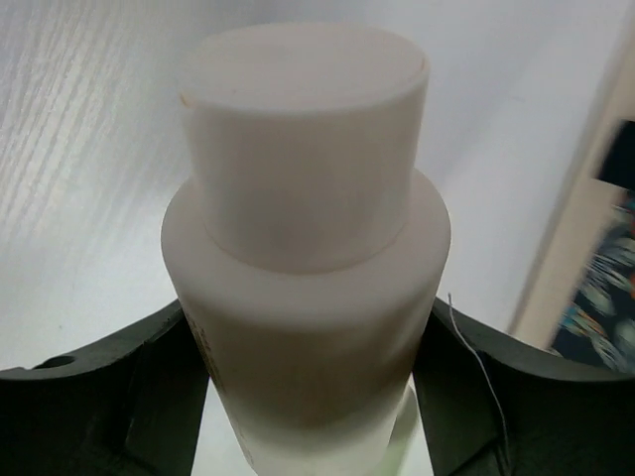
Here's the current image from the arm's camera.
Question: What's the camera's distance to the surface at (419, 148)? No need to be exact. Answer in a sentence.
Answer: The camera is separated from the surface at (419, 148) by 21 centimeters.

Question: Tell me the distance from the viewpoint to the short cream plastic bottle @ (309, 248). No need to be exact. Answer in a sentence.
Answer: The scene depth at the short cream plastic bottle @ (309, 248) is 7 centimeters.

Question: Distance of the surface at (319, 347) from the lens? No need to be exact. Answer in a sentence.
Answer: The z-distance from the camera to the surface at (319, 347) is 7 centimeters.

